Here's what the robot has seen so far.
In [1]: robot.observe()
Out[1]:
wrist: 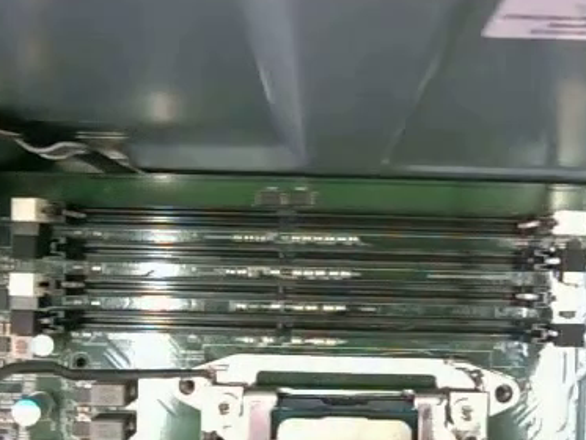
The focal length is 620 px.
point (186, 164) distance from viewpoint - 7 inches
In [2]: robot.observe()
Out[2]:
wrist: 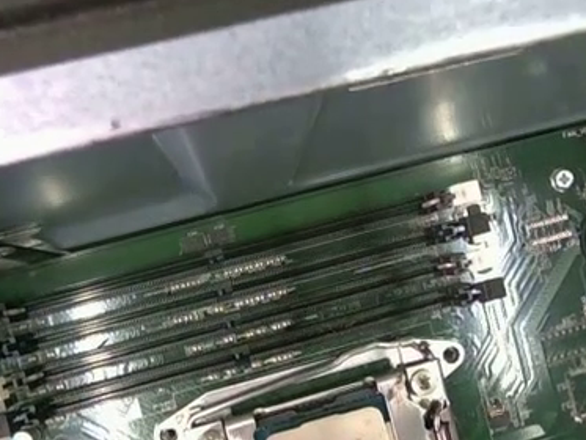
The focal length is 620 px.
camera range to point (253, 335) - 8 inches
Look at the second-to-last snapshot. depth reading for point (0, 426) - 7 inches
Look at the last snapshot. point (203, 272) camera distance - 8 inches
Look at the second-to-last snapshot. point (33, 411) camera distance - 7 inches
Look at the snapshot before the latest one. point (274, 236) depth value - 7 inches
